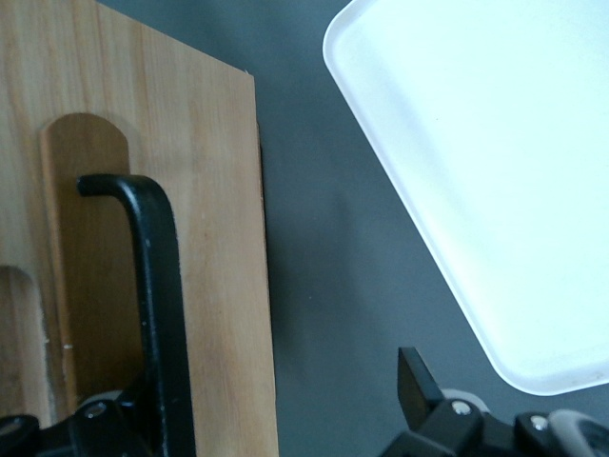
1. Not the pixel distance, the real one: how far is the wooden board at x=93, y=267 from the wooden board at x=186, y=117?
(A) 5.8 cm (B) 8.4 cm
(B) 8.4 cm
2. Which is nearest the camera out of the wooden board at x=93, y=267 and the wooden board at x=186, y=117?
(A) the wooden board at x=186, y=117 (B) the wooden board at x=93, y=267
(B) the wooden board at x=93, y=267
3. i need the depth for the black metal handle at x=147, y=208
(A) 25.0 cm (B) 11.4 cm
(B) 11.4 cm
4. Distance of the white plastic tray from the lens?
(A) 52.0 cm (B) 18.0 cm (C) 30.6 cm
(C) 30.6 cm
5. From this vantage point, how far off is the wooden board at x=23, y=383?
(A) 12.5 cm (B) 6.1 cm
(A) 12.5 cm
